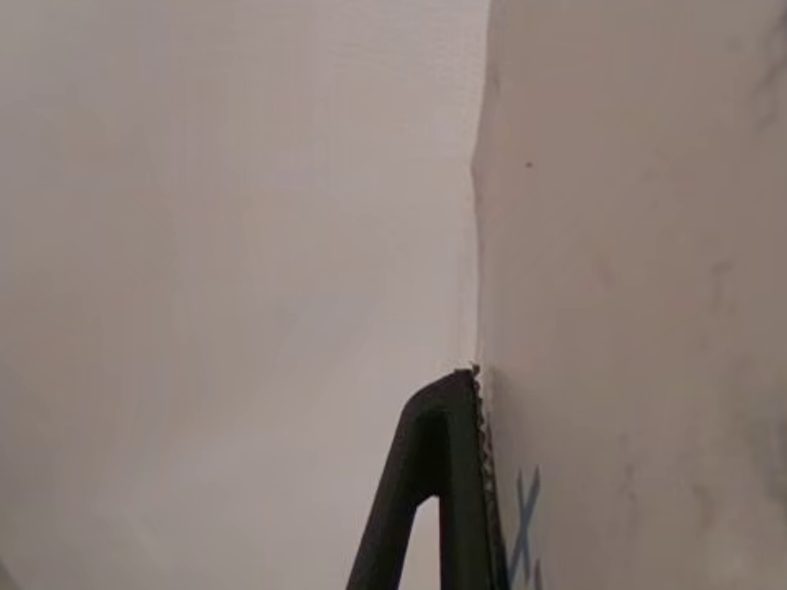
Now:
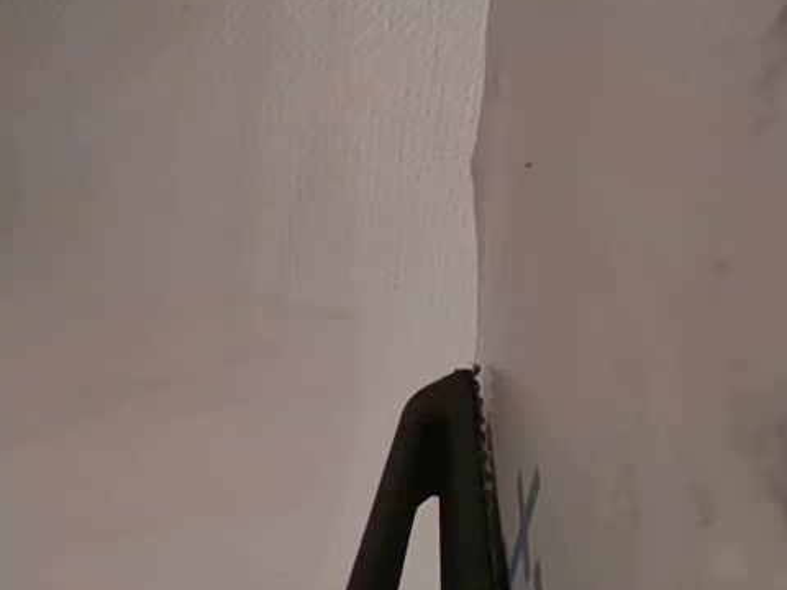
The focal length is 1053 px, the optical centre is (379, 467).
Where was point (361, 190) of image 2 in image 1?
out of view
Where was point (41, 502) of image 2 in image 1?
out of view
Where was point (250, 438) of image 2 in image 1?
out of view
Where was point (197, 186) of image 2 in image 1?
out of view
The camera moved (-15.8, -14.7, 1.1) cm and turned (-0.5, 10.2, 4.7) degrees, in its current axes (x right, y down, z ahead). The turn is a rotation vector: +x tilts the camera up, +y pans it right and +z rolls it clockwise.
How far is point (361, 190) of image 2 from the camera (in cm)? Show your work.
Same point in image 1: out of view, so can't triangulate
Estimated depth ≈ 17.2 cm
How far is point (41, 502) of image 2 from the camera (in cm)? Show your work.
Same point in image 1: out of view, so can't triangulate
Estimated depth ≈ 28.2 cm
